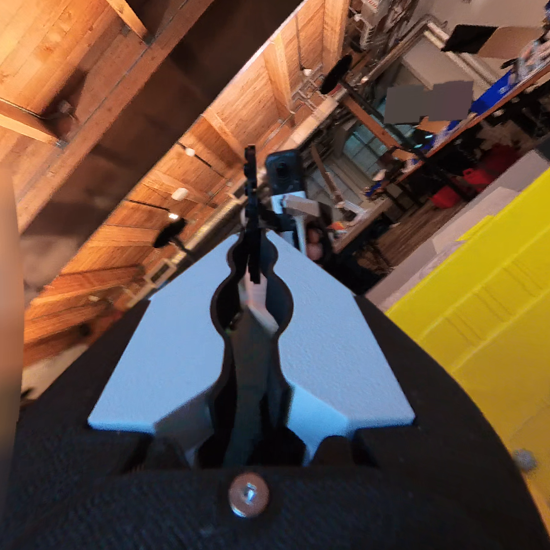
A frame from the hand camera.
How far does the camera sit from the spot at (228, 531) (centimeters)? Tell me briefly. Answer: The range from the camera to the spot at (228, 531) is 4.8 centimeters.
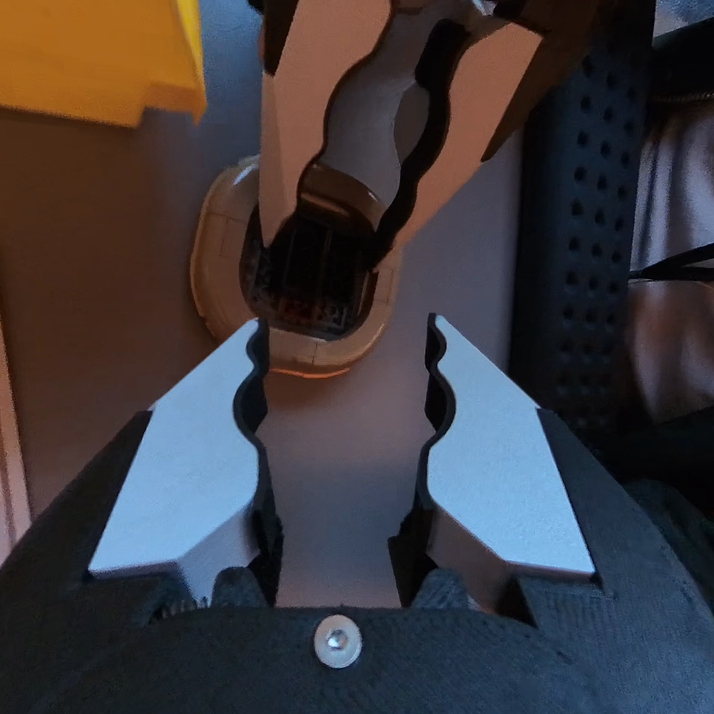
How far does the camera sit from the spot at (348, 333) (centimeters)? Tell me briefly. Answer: The range from the camera to the spot at (348, 333) is 19.5 centimeters.
